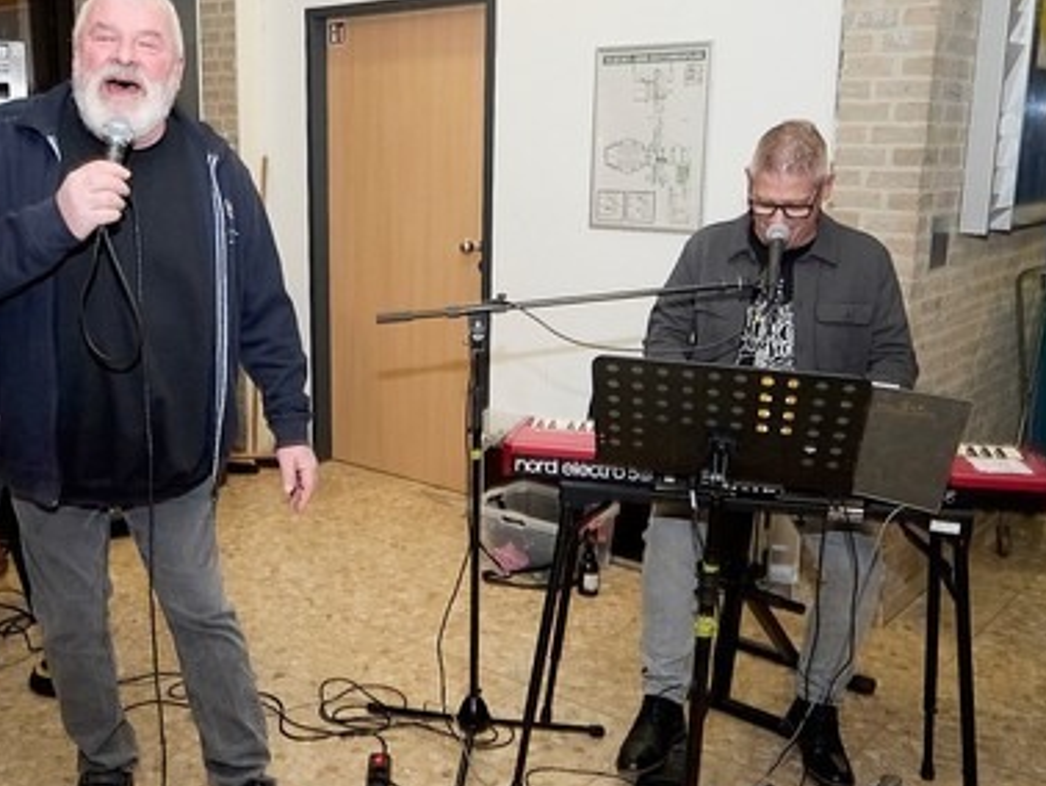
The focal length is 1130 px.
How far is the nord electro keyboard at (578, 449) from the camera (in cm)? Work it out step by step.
Opposite edges: (499, 470), (651, 475)
Real size ≈ 31.5 cm
Size in pixels = √((651 - 499)² + (475 - 470)²) = 152 px
Distance from the camera = focal length · real size / size in pixels = 1130 · 31.5 / 152 = 234.2 cm
